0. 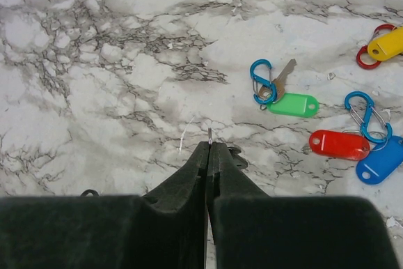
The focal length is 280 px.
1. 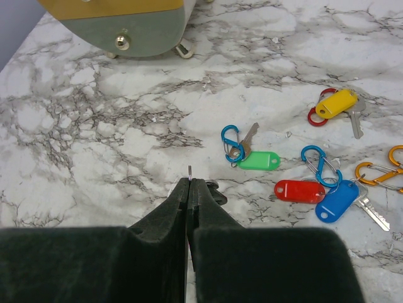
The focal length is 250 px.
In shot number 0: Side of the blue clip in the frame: right.
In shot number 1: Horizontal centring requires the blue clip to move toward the left.
